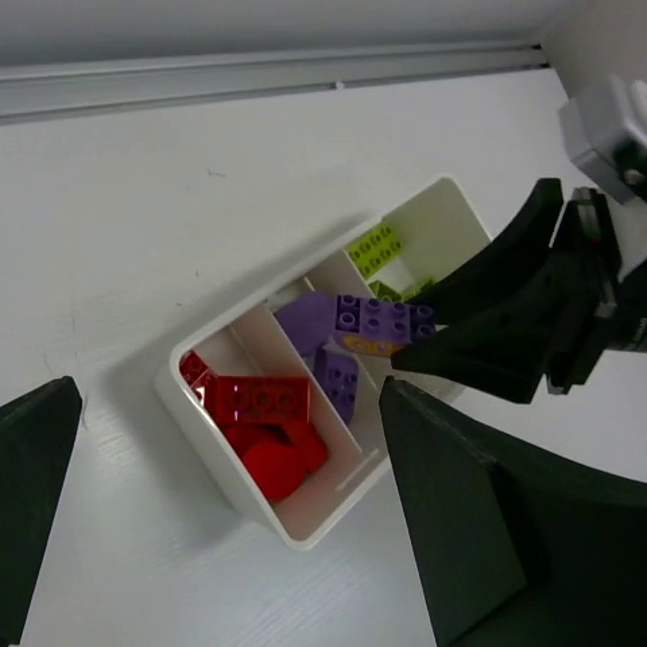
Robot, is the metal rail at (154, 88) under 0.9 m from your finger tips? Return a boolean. true
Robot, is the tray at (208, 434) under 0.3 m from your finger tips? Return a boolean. true
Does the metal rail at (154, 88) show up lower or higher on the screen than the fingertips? higher
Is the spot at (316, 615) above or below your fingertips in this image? below
